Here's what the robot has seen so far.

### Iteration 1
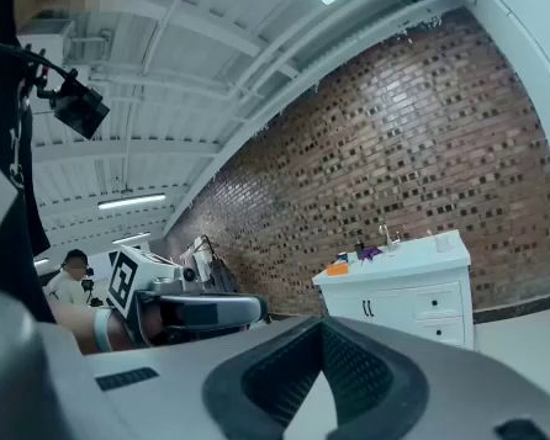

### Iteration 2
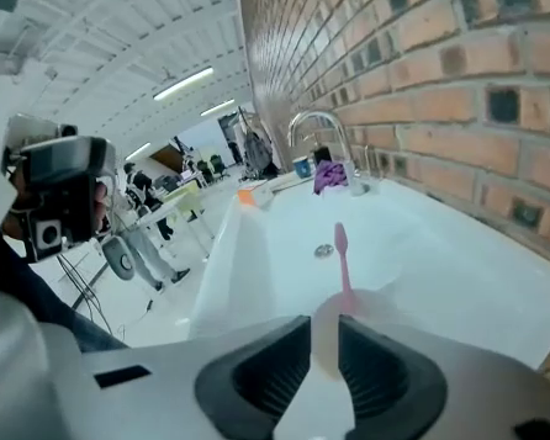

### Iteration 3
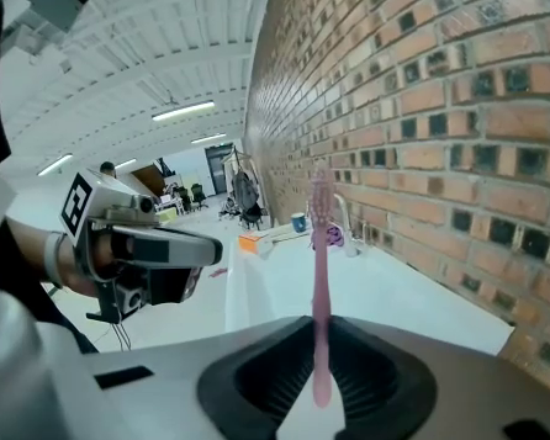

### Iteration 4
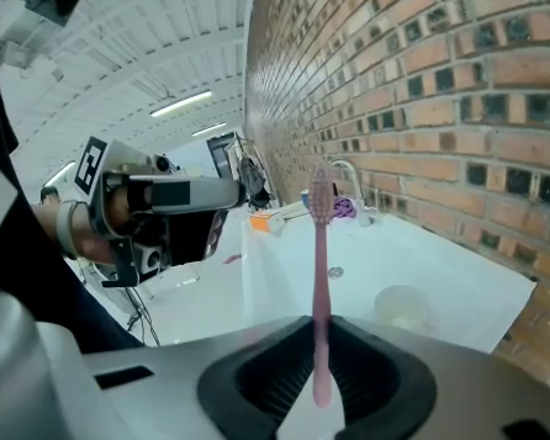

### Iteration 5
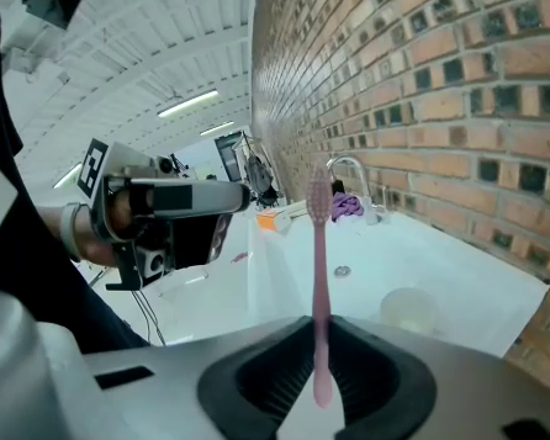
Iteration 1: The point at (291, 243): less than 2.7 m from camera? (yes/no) yes
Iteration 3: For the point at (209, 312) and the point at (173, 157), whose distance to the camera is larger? point at (173, 157)
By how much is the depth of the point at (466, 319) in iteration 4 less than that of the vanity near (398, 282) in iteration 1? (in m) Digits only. 0.693
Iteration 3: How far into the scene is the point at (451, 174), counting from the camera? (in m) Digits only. 0.242
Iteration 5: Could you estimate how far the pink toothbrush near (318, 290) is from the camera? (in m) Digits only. 0.111
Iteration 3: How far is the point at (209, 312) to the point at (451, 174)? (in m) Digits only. 2.059
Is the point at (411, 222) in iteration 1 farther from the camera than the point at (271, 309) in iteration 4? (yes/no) yes
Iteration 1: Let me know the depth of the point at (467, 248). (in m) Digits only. 0.858
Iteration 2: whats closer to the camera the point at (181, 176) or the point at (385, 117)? point at (385, 117)
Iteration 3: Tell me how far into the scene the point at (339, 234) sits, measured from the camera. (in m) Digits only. 0.736
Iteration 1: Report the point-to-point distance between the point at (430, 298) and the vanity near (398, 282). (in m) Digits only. 0.210
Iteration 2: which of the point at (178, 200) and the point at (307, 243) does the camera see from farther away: point at (178, 200)
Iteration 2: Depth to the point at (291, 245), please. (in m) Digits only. 0.443
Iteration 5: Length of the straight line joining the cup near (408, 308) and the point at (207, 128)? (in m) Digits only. 6.594
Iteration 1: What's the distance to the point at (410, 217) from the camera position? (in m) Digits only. 1.159
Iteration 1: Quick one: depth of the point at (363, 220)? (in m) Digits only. 1.448
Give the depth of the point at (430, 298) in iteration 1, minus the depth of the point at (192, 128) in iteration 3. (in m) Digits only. -4.521
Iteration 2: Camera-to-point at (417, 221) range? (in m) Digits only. 0.293
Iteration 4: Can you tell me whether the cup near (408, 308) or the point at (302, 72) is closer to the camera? cup near (408, 308)
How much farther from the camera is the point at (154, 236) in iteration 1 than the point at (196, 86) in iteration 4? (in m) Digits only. 2.019
